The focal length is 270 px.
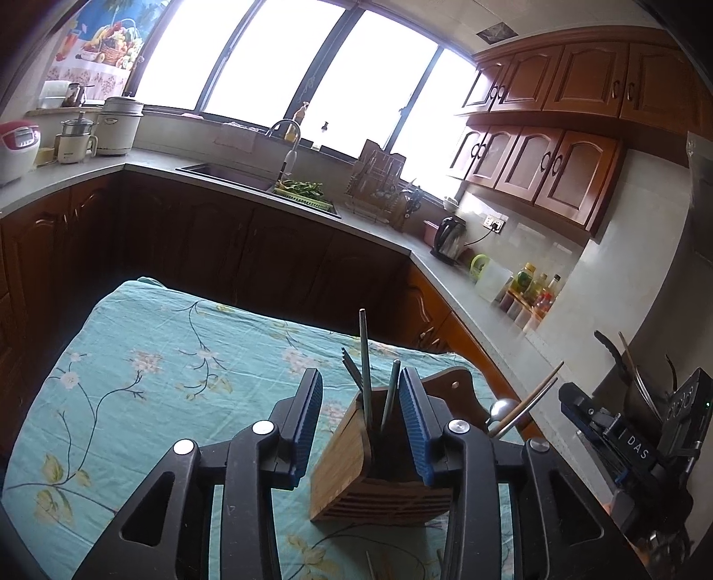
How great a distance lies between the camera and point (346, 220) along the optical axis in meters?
1.266

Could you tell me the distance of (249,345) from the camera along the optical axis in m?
0.375

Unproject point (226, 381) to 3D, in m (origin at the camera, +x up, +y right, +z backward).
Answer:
(-0.091, -0.161, -0.304)

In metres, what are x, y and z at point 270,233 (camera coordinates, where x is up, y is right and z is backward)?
(0.314, -0.376, -1.129)

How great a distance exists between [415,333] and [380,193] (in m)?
0.917

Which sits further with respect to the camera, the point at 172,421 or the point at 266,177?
the point at 266,177

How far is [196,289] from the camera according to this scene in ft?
3.851

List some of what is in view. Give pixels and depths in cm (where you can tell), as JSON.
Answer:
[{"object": "slotted bamboo utensil holder", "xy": [352, 464]}, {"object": "teal floral-clothed bench", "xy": [147, 357], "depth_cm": 26.7}]

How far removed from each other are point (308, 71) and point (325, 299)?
144.3 centimetres

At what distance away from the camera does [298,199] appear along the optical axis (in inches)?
48.11

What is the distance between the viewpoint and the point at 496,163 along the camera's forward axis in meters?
1.351

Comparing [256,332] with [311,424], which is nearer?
[311,424]

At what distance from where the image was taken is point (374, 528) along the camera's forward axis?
214mm

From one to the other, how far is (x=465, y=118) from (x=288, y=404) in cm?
209.4

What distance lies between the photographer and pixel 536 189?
1.046 meters

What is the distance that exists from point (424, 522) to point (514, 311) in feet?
3.715

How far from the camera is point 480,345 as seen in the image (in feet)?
2.657

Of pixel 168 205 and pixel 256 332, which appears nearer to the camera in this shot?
pixel 256 332
